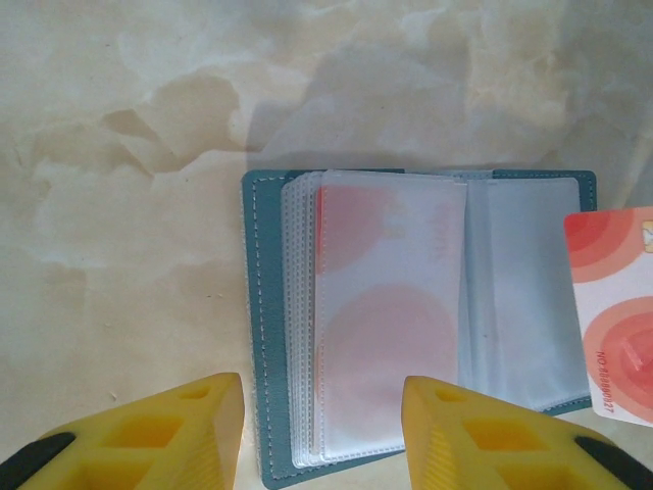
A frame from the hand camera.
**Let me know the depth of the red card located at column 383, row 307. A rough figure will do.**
0.13 m

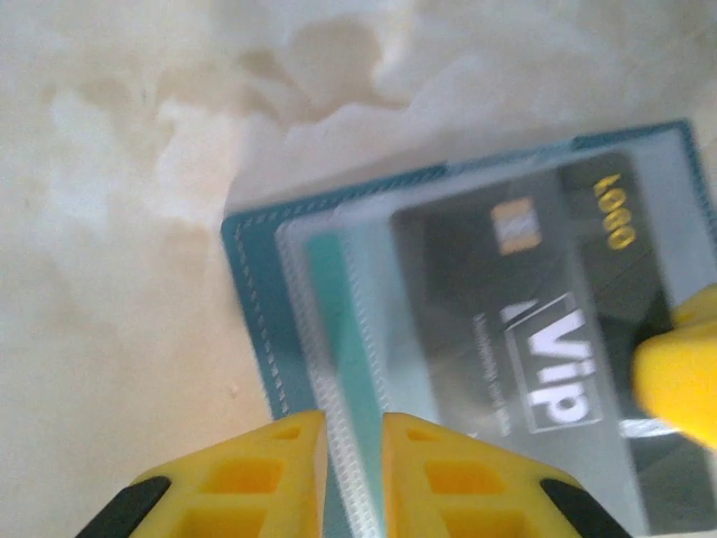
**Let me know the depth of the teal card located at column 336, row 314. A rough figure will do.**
0.11 m

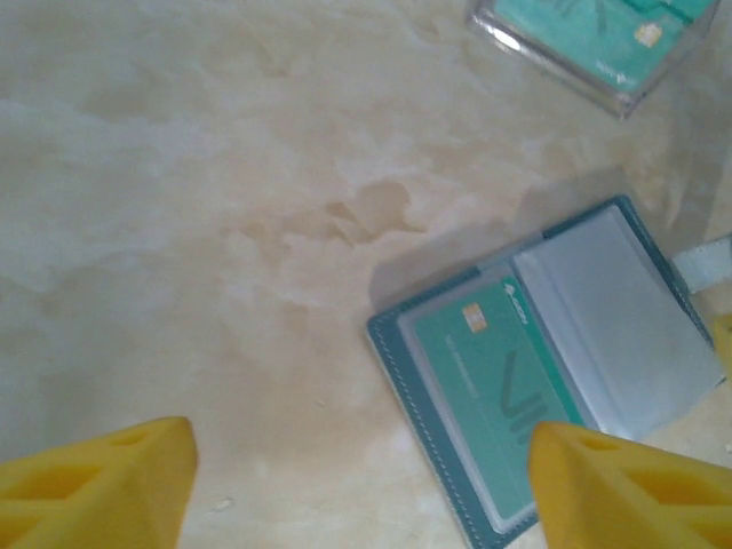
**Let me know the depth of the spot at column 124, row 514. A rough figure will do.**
0.07 m

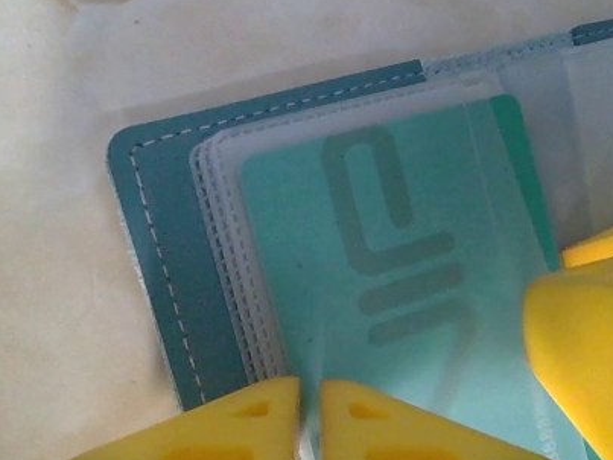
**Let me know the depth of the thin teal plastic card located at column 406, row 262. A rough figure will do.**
0.10 m

